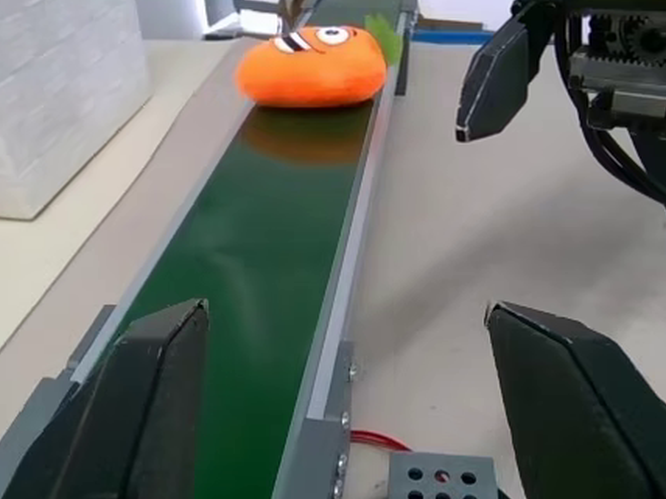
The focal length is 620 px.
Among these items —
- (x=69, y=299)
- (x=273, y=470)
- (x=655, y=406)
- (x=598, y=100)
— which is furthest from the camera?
(x=69, y=299)

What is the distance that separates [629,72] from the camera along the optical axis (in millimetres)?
225

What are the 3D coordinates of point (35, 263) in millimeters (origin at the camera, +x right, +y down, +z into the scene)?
(-183, 8, 364)

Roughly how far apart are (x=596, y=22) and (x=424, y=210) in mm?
192

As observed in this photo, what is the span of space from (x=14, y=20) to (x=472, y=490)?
0.378 metres

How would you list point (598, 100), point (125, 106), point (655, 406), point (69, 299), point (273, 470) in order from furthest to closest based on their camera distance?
1. point (125, 106)
2. point (69, 299)
3. point (598, 100)
4. point (273, 470)
5. point (655, 406)

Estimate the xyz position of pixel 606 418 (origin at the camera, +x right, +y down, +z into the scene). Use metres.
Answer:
(0.030, 0.019, 0.068)

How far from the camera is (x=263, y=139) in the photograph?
347mm

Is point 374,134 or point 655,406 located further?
point 374,134

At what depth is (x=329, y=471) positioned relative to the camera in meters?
0.158

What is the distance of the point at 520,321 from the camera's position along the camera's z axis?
9.5 cm

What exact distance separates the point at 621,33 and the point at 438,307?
0.521ft

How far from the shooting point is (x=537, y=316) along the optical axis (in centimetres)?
9.3

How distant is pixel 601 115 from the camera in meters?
0.235

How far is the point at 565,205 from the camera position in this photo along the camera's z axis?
408mm

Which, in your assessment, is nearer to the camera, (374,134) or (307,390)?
(307,390)

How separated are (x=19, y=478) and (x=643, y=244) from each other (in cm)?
38.4

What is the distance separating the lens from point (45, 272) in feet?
1.170

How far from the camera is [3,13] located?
1.209ft

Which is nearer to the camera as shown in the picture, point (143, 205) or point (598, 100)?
point (598, 100)

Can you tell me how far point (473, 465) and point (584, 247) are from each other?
0.211 m

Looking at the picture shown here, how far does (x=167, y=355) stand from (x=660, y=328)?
1.010 feet

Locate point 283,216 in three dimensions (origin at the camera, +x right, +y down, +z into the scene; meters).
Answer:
(-0.022, -0.015, 0.278)
